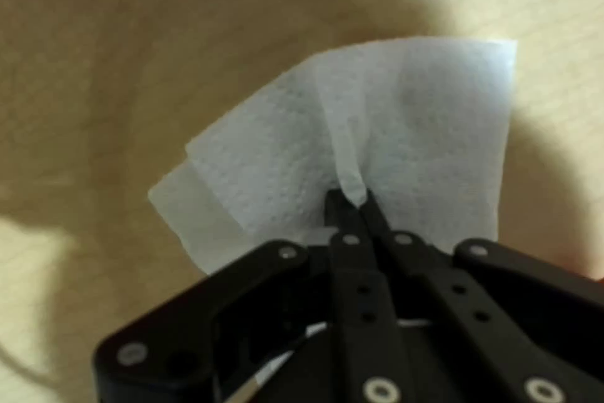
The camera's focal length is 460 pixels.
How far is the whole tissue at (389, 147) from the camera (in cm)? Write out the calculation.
Physical size ≈ 11.8 cm
Opposite edges: (174, 167), (507, 137)
Size in the image = √((507 − 174)² + (167 − 137)²) = 334 px
Distance from the camera = focal length × physical size ÷ size in the image = 460 × 11.8 ÷ 334 = 16.3 cm
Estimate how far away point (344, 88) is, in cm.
15.7
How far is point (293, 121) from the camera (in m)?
0.161
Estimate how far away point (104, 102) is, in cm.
16.1
